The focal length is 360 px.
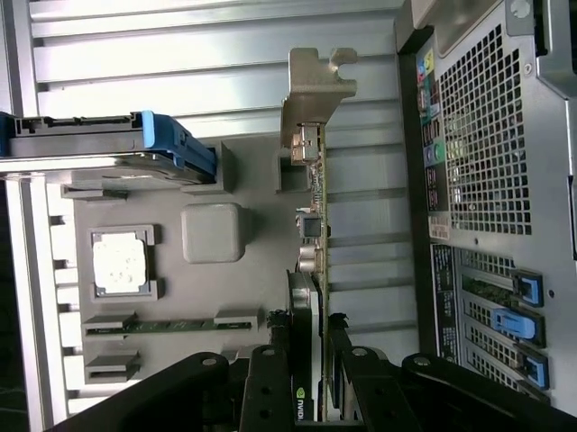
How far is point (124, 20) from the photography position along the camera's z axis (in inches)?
12.36

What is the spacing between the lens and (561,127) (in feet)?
0.487

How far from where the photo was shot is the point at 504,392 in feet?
0.282

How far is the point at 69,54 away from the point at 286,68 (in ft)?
0.641

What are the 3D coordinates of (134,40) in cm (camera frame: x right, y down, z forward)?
(-13.7, -16.1, 31.4)

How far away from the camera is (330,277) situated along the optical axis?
31.8 cm

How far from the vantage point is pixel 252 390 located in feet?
0.279

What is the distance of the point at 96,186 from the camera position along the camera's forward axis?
25.3 cm

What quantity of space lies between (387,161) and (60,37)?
0.313m

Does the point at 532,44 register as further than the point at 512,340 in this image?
No

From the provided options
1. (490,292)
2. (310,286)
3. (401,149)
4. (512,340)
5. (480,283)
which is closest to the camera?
(310,286)

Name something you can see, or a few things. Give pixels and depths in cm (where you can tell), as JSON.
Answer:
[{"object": "tray", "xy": [242, 289], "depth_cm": 31.3}, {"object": "gpu", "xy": [315, 216]}]

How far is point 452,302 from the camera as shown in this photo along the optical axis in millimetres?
298

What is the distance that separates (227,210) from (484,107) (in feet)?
0.527

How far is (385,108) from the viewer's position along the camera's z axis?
1.022 ft

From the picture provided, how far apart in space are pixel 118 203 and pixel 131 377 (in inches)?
5.85

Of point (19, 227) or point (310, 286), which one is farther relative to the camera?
point (19, 227)

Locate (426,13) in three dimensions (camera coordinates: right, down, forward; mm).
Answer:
(95, -141, 239)
